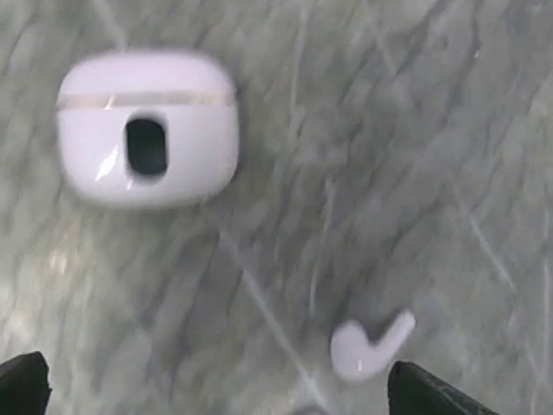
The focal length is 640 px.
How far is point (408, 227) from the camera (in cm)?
21.5
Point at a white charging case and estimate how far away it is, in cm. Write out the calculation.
Location: (148, 118)
Endpoints: (58, 129), (238, 129)
Size in the image = 238 − 58 = 180 px
Real size ≈ 5.2 cm
Distance = focal length × real size / size in the image = 640 × 5.2 / 180 = 18.5 cm
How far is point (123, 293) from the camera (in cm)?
21.4
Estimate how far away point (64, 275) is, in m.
0.212
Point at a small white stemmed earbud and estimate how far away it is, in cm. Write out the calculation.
Location: (359, 360)
Endpoints: (332, 355), (404, 342)
Size in the image = √((404 − 332)² + (355 − 342)²) = 73 px
Real size ≈ 2.5 cm
Distance = focal length × real size / size in the image = 640 × 2.5 / 73 = 21.9 cm
